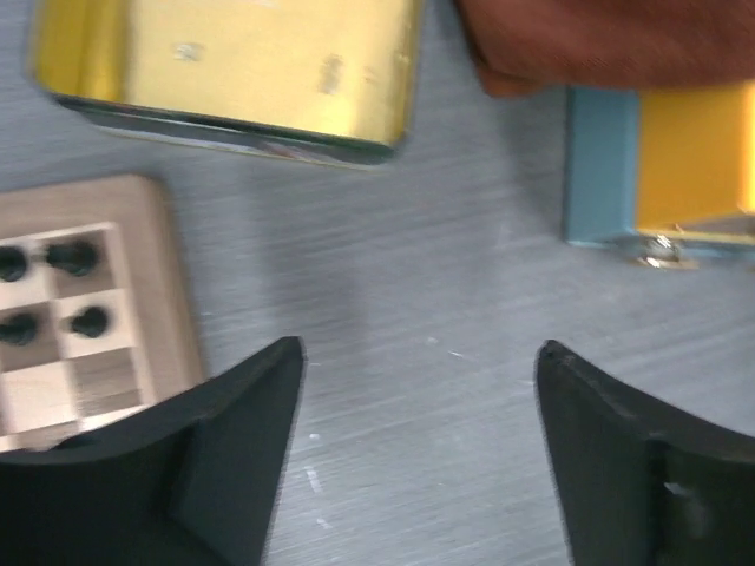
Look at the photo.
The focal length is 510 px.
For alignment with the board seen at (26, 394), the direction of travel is left.
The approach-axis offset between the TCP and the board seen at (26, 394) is 4 cm.
